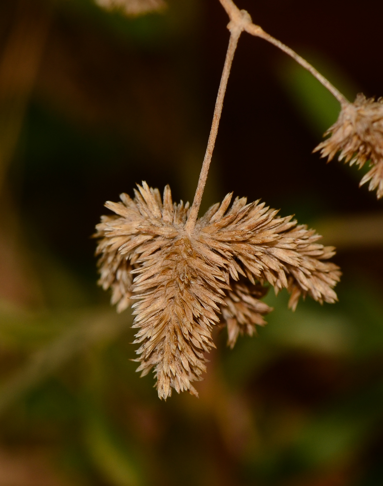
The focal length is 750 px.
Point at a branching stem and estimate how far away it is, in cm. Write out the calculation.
Pixel: (214, 130)
Edge pixels: (188, 233), (243, 10)
Size in pixels = sqrt((243 - 188)**2 + (233 - 10)**2) = 230 px
True size ~ 1.9 cm
Distance from the camera = focal length * true size / size in pixels = 750 * 1.9 / 230 = 6.2 cm
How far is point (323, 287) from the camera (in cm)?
6.7
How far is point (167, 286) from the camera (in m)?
0.062
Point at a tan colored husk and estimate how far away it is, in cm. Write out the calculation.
Pixel: (201, 273)
Edge pixels: (105, 287), (332, 248)
Size in pixels = sqrt((332 - 105)**2 + (287 - 248)**2) = 230 px
True size ~ 1.9 cm
Distance from the camera = focal length * true size / size in pixels = 750 * 1.9 / 230 = 6.2 cm
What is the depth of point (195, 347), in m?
0.065
